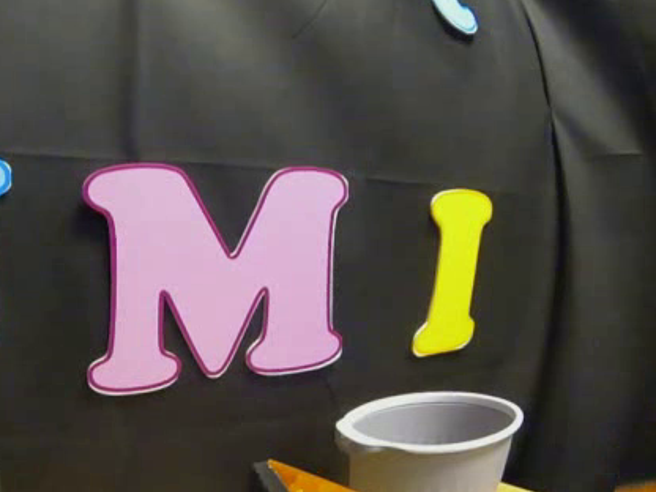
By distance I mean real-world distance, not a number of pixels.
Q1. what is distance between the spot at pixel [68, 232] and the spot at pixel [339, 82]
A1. 42.8 centimeters

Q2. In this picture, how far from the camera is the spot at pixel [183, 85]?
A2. 53.3 centimeters

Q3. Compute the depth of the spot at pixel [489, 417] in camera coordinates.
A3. 59.3 centimeters

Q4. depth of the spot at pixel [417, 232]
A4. 75.1 centimeters

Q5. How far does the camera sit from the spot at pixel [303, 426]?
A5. 66.8 centimeters

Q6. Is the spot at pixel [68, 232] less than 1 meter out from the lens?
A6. yep

